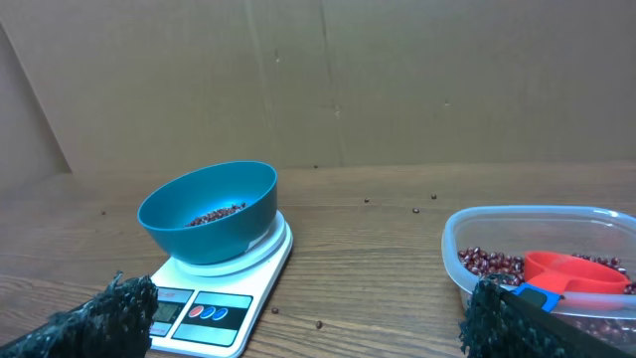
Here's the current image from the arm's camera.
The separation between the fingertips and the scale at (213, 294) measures 28.8 cm.
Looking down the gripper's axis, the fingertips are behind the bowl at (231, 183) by 35.1 cm.
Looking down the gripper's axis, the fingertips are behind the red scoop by 11.6 cm.
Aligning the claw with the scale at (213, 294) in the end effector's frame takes 11.1 cm to the left and 18.6 cm down.
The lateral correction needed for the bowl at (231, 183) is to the left.
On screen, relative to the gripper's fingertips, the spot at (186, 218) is higher.
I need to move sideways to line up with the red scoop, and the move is 17.2 cm to the right.
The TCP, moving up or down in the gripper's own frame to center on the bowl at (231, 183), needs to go 13.2 cm down.
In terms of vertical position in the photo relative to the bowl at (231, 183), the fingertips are further down.
